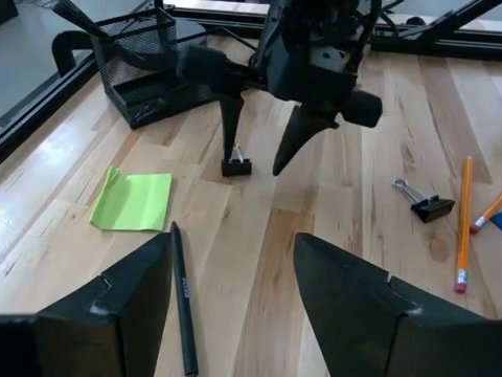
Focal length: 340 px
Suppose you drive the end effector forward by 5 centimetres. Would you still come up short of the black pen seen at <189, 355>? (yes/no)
yes
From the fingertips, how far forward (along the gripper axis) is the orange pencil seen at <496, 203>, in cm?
approximately 21.3 centimetres
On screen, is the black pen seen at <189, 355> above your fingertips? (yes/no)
no
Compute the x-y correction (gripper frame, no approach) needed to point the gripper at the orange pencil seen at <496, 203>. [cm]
27.4 centimetres right / 7.0 centimetres down
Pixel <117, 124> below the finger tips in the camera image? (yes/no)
no
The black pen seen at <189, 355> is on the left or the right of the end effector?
left
